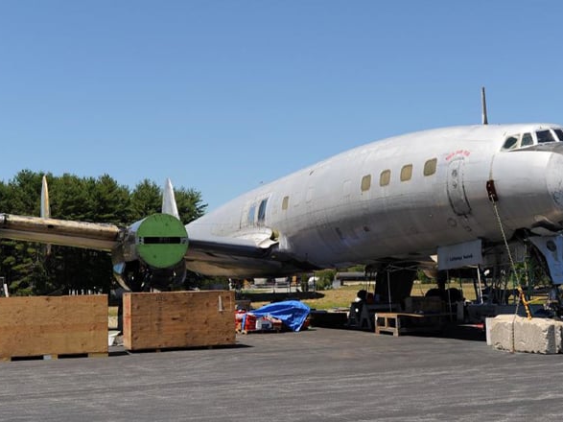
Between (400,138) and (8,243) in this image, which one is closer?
(400,138)

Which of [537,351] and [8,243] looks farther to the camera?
[8,243]

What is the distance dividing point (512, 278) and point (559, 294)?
2389 mm

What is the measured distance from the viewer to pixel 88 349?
47.6ft

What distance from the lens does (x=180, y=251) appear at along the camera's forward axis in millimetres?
18126

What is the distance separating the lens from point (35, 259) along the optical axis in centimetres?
5909

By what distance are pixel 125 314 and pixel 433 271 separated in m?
11.6

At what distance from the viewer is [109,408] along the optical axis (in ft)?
26.4

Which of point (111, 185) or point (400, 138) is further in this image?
point (111, 185)

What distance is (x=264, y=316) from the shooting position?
20.5 m

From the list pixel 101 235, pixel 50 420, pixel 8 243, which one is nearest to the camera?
pixel 50 420

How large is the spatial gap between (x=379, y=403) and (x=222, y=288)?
5553 cm

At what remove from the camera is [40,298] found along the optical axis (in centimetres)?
1448

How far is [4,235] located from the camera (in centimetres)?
1944

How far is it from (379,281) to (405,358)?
9475mm

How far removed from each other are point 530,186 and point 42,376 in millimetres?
9140

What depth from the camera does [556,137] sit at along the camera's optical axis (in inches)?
546

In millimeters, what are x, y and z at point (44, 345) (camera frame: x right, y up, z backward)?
(-4713, -2684, -14410)

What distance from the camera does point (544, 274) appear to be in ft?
48.6

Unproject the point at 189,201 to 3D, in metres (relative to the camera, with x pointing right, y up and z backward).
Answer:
(-8.80, 0.87, -68.70)

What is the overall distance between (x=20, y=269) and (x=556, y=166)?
52.9 metres

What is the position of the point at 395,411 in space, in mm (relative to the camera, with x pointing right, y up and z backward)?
(1179, -2075, -7331)

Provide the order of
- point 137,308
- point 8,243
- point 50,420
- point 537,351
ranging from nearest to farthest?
point 50,420 < point 537,351 < point 137,308 < point 8,243
